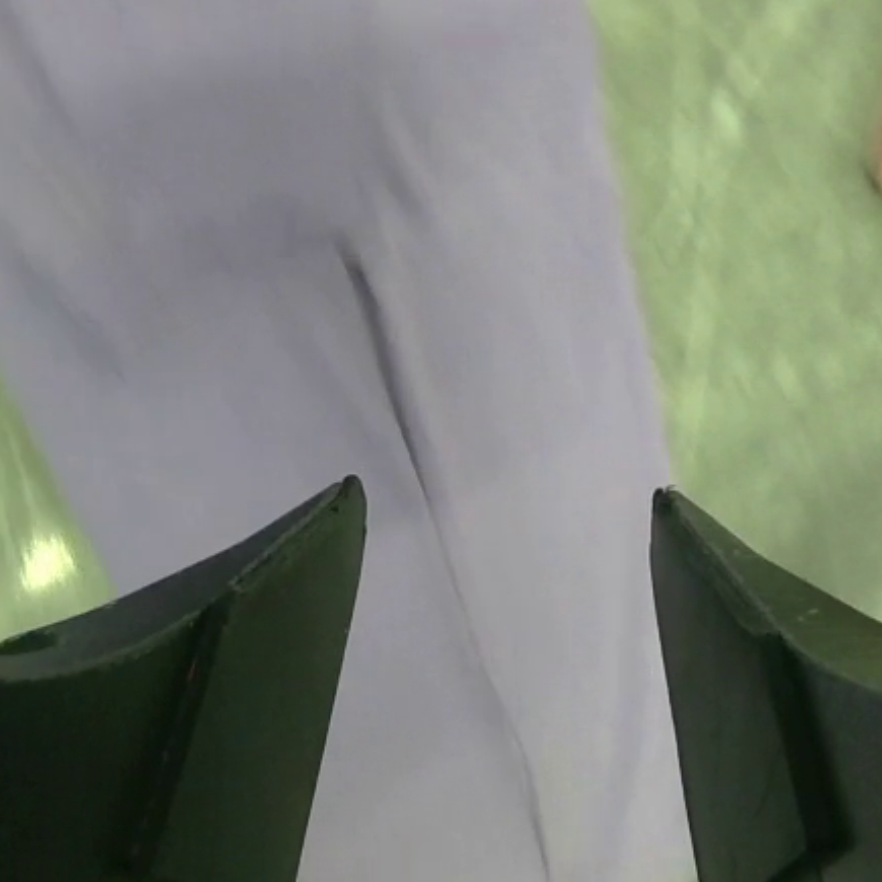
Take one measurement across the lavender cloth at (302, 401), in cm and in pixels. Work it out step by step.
Physical span ≈ 24.7 cm
Edge pixels: (28, 419), (651, 380)
Apparent span = √((651 - 28)² + (419 - 380)²) = 624 px
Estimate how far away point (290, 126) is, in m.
0.260
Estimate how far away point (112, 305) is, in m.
0.240
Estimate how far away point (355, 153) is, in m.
0.274
